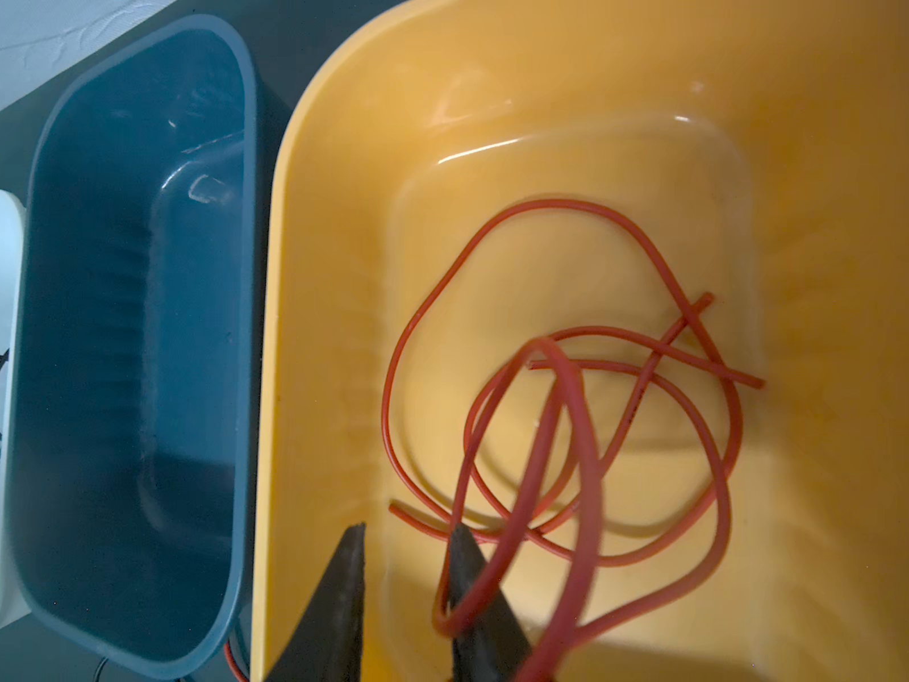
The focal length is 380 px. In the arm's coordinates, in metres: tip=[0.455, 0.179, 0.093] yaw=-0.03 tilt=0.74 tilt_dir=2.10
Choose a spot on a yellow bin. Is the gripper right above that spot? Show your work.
Yellow bin: pixel (343, 177)
Where the gripper would land: (475, 483)
Error right in the picture ≈ -0.037 m
Error up in the picture ≈ 0.114 m
Picture right, in the arm's axes = (cos(yaw), sin(yaw)) = (cos(-0.03), sin(-0.03)) = (1.000, -0.030)
Picture up, in the arm's axes = (-sin(yaw), cos(yaw)) = (0.030, 1.000)
Move = error right * picture right + error up * picture up = -0.037 * (1.000, -0.030) + 0.114 * (0.030, 1.000) = (-0.034, 0.115) m
Target = tip + move = (0.455, 0.179) + (-0.034, 0.115) = (0.421, 0.294) m
Distance to move = sqrt((-0.034)^2 + 0.115^2) = 0.120 m
Lined up (within 0.02 m)? 0.120 >= 0.02, so no
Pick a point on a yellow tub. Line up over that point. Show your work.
Yellow tub: pixel (563, 267)
Where the gripper would land: (475, 483)
Error right in the picture ≈ 0.039 m
Error up in the picture ≈ 0.079 m
Picture right, in the arm's axes = (cos(yaw), sin(yaw)) = (cos(-0.03), sin(-0.03)) = (1.000, -0.030)
Picture up, in the arm's axes = (-sin(yaw), cos(yaw)) = (0.030, 1.000)
Move = error right * picture right + error up * picture up = 0.039 * (1.000, -0.030) + 0.079 * (0.030, 1.000) = (0.041, 0.078) m
Target = tip + move = (0.455, 0.179) + (0.041, 0.078) = (0.496, 0.257) m
Distance to move = sqrt(0.041^2 + 0.078^2) = 0.088 m
Lined up before the move (within 0.02 m)? 0.088 >= 0.02, so no
